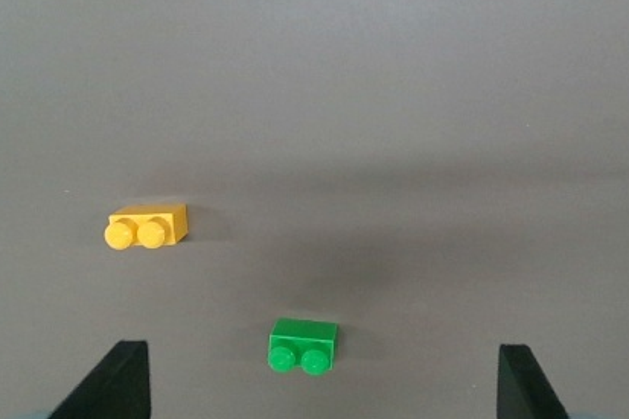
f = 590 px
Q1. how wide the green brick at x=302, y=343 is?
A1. Side to side, the width of the green brick at x=302, y=343 is about 6.6 centimeters.

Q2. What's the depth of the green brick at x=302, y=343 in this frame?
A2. Seen from the camera, the green brick at x=302, y=343 lies at a depth of 56.8 centimeters.

